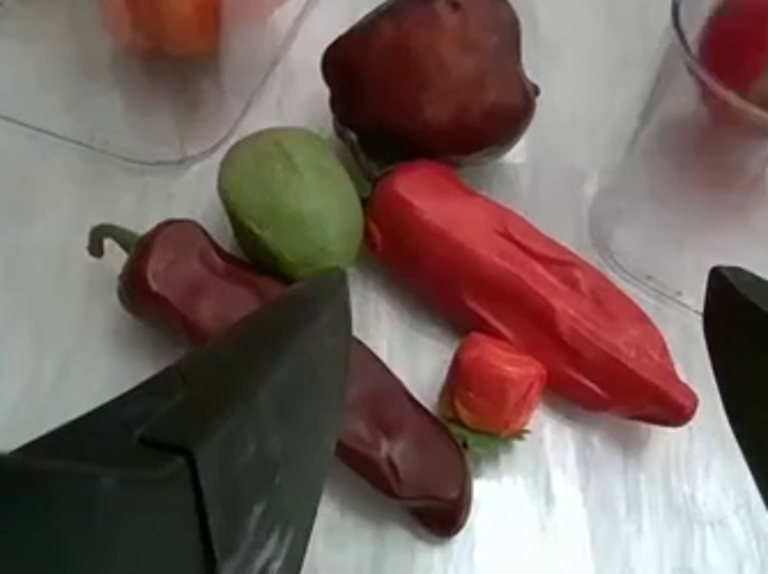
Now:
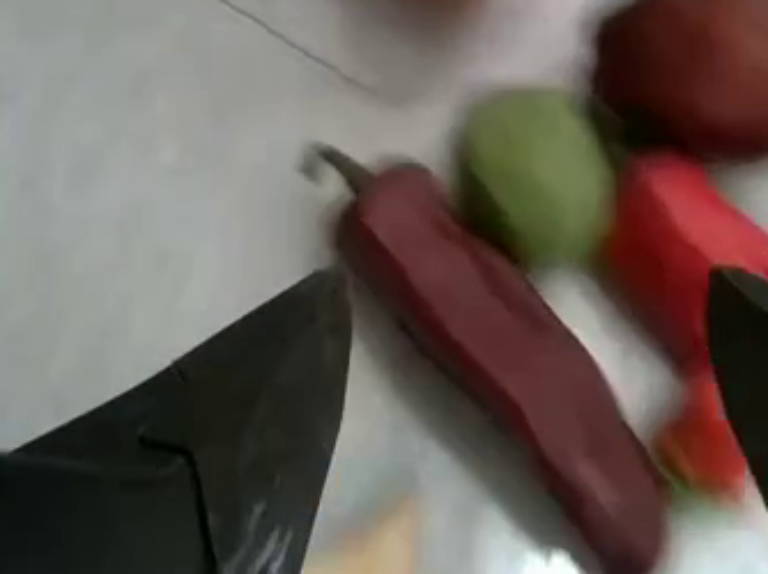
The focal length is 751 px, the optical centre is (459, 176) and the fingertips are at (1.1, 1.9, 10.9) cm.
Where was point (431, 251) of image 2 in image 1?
[208, 292]
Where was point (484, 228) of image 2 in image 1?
[259, 261]
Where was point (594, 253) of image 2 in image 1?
[363, 260]
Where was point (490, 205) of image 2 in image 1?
[256, 240]
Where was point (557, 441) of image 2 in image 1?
[356, 430]
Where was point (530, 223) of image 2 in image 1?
[292, 248]
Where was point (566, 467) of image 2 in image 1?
[369, 449]
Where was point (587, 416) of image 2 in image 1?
[379, 401]
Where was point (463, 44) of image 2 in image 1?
[224, 103]
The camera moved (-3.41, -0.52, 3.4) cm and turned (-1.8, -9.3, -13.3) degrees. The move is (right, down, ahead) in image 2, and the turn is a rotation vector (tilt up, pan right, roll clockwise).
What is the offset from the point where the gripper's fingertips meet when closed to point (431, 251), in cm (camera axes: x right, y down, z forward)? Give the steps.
Match in image 1: (208, 292)
Lens distortion: small
Corrected for the turn = (208, 292) rotated by (1.8, 9.3, 13.3) degrees = (321, 219)
Shift in x = 321 − 431 = -110 px
Pixels from centre = 321 − 459 = -138 px
Depth = (focal length × move right − pixels from centre × move ahead) / shift = (751 × (-3.41) − (-138) × 3.4) / (-110) = (-2560.91 − (-469.2)) / (-110) = -2091.71 / (-110) = 19.0 cm
Right of the camera = (x − centre x) × depth / focal length = (431 − 459) × 19.0 / 751 = -0.7 cm
Down from the camera = (y − centre y) × depth / focal length = (251 − 176) × 19.0 / 751 = 1.9 cm
From the fingertips = (right, down, depth) − fingertips = (-0.7, 1.9, 19.0) − (1.1, 1.9, 10.9) = (-1.8, 0.0, 8.1) cm
Between the fingers? no
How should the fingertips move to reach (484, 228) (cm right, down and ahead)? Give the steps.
Match in image 1: (259, 261)
Lens distortion: small
Corrected for the turn = (259, 261) rotated by (1.8, 9.3, 13.3) degrees = (374, 202)
Shift in x = 374 − 484 = -110 px
Pixels from centre = 374 − 459 = -85 px
Depth = (focal length × move right − pixels from centre × move ahead) / shift = (751 × (-3.41) − (-85) × 3.4) / (-110) = (-2560.91 − (-289)) / (-110) = -2271.91 / (-110) = 20.7 cm
Right of the camera = (x − centre x) × depth / focal length = (484 − 459) × 20.7 / 751 = 0.7 cm
Down from the camera = (y − centre y) × depth / focal length = (228 − 176) × 20.7 / 751 = 1.4 cm
From the fingertips = (right, down, depth) − fingertips = (0.7, 1.4, 20.7) − (1.1, 1.9, 10.9) = (-0.4, -0.5, 9.8) cm
Between the fingers? no
